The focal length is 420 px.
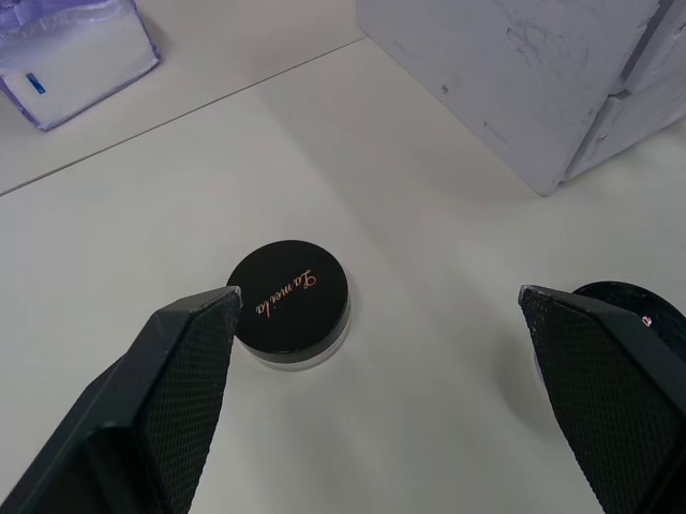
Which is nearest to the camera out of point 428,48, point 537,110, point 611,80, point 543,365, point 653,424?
point 653,424

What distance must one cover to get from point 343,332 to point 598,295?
104 mm

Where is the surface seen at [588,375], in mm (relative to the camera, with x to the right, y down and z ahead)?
(45, 22, 76)

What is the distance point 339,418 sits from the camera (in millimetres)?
172

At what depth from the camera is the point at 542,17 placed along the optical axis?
0.17 metres

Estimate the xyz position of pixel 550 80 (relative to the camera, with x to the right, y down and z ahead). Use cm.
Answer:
(9.2, -7.7, 18.3)

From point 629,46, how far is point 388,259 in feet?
0.42

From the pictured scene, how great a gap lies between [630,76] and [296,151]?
0.558 feet

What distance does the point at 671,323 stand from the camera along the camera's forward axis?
0.15 m

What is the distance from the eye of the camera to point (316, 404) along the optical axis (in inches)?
6.94

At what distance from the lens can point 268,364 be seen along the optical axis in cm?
17.9

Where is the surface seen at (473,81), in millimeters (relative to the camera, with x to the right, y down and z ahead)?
(71, -95, 228)

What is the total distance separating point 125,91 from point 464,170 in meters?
0.25

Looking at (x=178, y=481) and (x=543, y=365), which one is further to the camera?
(x=543, y=365)

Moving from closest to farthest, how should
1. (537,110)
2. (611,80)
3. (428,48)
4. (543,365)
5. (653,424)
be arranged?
1. (653,424)
2. (543,365)
3. (611,80)
4. (537,110)
5. (428,48)

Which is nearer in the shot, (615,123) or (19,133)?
(615,123)

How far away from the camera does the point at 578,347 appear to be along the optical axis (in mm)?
79

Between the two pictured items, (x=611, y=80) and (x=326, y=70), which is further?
(x=326, y=70)

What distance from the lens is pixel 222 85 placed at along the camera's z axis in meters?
0.30

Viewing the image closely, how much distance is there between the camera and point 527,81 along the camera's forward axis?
0.19m

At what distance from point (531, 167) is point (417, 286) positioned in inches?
3.51

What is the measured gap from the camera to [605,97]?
0.547 ft

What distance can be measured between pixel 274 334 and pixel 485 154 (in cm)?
16.2
